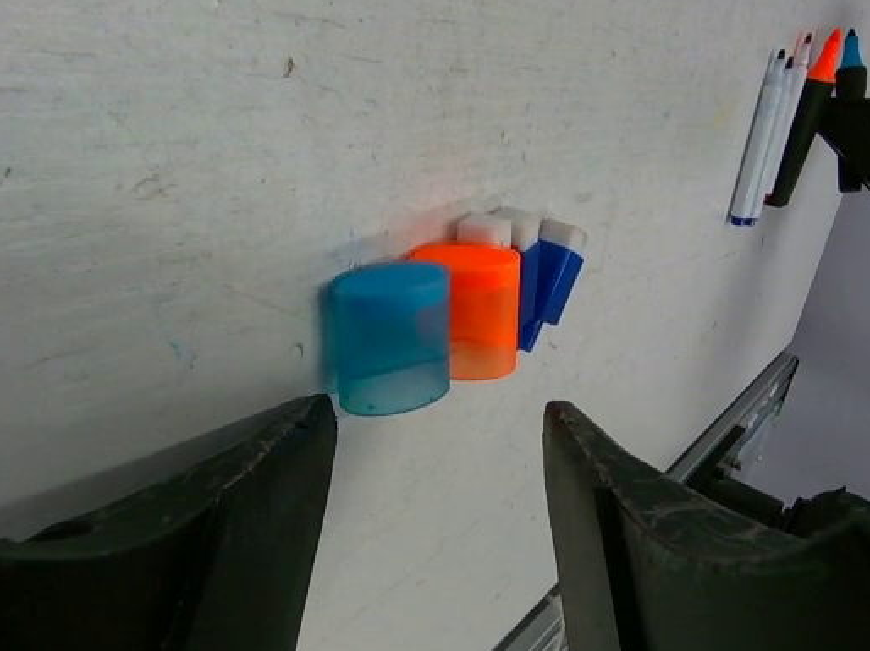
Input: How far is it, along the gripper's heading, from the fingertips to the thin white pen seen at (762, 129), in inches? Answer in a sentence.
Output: In the pointing direction, the distance still to close between the jaws and the thin white pen seen at (762, 129) is 8.3 inches.
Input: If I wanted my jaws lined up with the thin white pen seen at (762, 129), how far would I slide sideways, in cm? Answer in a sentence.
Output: With respect to the gripper tips, the lateral displacement of the thin white pen seen at (762, 129) is 15.7 centimeters to the right.
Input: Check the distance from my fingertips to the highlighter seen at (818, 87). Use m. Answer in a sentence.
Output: From the fingertips, the distance to the highlighter seen at (818, 87) comes to 0.333 meters.
